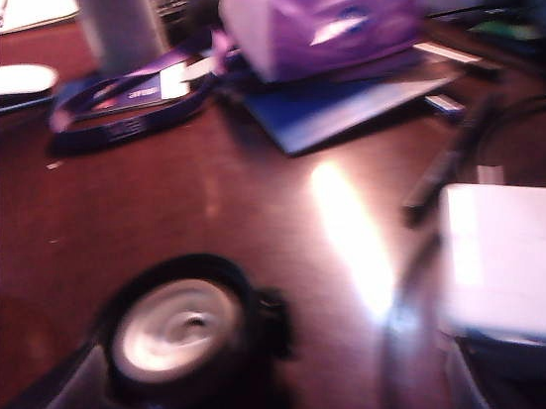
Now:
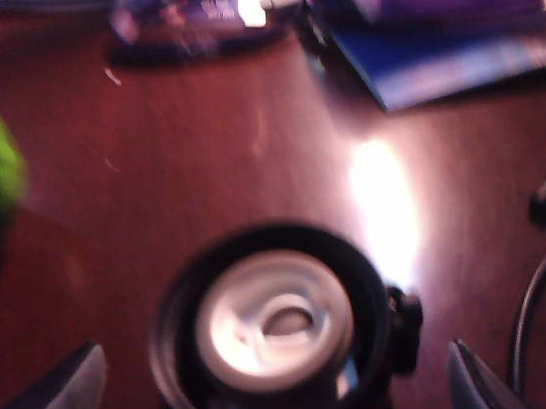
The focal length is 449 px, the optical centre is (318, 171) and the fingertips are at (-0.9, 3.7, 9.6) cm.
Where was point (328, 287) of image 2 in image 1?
[216, 300]
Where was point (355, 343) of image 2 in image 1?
[238, 336]
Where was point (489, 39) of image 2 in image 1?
[369, 82]
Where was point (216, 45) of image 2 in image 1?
[140, 121]
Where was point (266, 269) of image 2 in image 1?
[169, 296]
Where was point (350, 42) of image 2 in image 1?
[255, 102]
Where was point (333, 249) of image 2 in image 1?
[221, 270]
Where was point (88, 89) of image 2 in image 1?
[33, 178]
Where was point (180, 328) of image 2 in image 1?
[103, 352]
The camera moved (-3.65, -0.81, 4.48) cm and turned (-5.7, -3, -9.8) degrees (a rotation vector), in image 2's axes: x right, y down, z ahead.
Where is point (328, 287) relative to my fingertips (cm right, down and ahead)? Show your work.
In image 1: (216, 300)
Lens distortion: small
Corrected for the turn = (216, 300) rotated by (5.7, 3, 9.8) degrees = (226, 235)
Parallax in x = 226 − 328 = -102 px
Pixels from centre = 226 − 318 = -92 px
Depth = (focal length × move right − pixels from centre × move ahead) / parallax = (449 × (-3.65) − (-92) × 4.48) / (-102) = (-1638.85 − (-412.16)) / (-102) = -1226.69 / (-102) = 12.0 cm
Right of the camera = (x − centre x) × depth / focal length = (328 − 318) × 12.0 / 449 = 0.3 cm
Down from the camera = (y − centre y) × depth / focal length = (287 − 171) × 12.0 / 449 = 3.1 cm
From the fingertips = (right, down, depth) − fingertips = (0.3, 3.1, 12.0) − (-0.9, 3.7, 9.6) = (1.2, -0.6, 2.4) cm
Is that point where the fingertips would close? no
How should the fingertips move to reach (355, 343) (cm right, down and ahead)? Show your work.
In image 1: (238, 336)
Lens distortion: small
Corrected for the turn = (238, 336) rotated by (5.7, 3, 9.8) degrees = (242, 273)
Parallax in x = 242 − 355 = -113 px
Pixels from centre = 242 − 318 = -76 px
Depth = (focal length × move right − pixels from centre × move ahead) / parallax = (449 × (-3.65) − (-76) × 4.48) / (-113) = (-1638.85 − (-340.48)) / (-113) = -1298.37 / (-113) = 11.5 cm
Right of the camera = (x − centre x) × depth / focal length = (355 − 318) × 11.5 / 449 = 0.9 cm
Down from the camera = (y − centre y) × depth / focal length = (343 − 171) × 11.5 / 449 = 4.4 cm
From the fingertips = (right, down, depth) − fingertips = (0.9, 4.4, 11.5) − (-0.9, 3.7, 9.6) = (1.8, 0.7, 1.9) cm
Is that point where the fingertips would close? maybe
